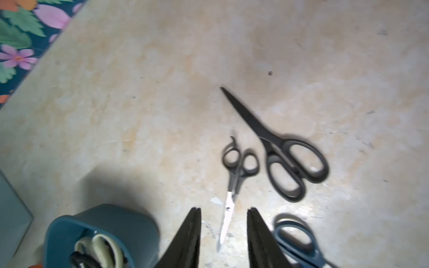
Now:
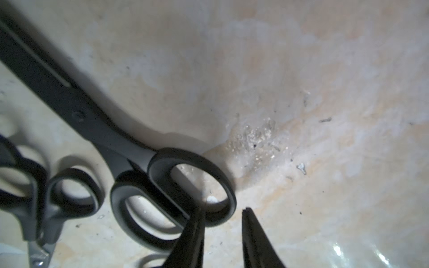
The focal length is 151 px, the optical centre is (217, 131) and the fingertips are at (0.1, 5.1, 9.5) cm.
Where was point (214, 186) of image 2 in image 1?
[313, 158]
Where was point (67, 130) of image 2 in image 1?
[249, 136]
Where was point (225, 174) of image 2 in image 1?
[318, 150]
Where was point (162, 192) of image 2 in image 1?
[287, 161]
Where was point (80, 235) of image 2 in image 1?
[247, 193]
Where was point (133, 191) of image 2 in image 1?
[276, 160]
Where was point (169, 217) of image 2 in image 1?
[293, 175]
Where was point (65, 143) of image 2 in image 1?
[247, 143]
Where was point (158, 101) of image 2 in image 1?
[281, 119]
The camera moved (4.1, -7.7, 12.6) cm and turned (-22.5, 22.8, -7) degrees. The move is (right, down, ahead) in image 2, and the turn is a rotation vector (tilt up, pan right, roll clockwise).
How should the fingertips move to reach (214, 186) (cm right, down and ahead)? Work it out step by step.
Match in image 1: (313, 158)
Lens distortion: small
With the camera's turn undone = (313, 158) rotated by (22.5, -22.8, 7) degrees = (242, 104)
Shift in y = 104 - 186 = -82 px
Pixels from centre = 104 - 131 = -27 px
Depth = (focal length * move down - pixels from centre * move ahead) / shift = (151 * (-7.7) - (-27) * 12.6) / (-82) = (-1162.7 - (-340.2)) / (-82) = -822.5 / (-82) = 10.0 cm
Right of the camera: about -0.2 cm
Down from the camera: about 3.4 cm
Offset = (right, down, depth) - fingertips = (-0.2, 3.4, 10.0) - (0.1, 5.1, 9.5) = (-0.3, -1.7, 0.5) cm
Between the fingers? maybe
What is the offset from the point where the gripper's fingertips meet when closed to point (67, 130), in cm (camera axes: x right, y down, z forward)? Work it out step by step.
Match in image 1: (249, 136)
Lens distortion: small
With the camera's turn undone = (249, 136) rotated by (22.5, -22.8, 7) degrees = (191, 74)
Shift in x = 191 - 67 = 124 px
Pixels from centre = 191 - 217 = -26 px
Depth = (focal length * move right - pixels from centre * move ahead) / shift = (151 * 4.1 - (-26) * 12.6) / 124 = (619.1 - (-327.6)) / 124 = 946.7 / 124 = 7.6 cm
Right of the camera = (x - centre x) * depth / focal length = (67 - 217) * 7.6 / 151 = -7.5 cm
Down from the camera = (y - centre y) * depth / focal length = (130 - 131) * 7.6 / 151 = -0.1 cm
Offset = (right, down, depth) - fingertips = (-7.5, -0.1, 7.6) - (0.1, 5.1, 9.5) = (-7.6, -5.2, -1.9) cm
Between the fingers? no
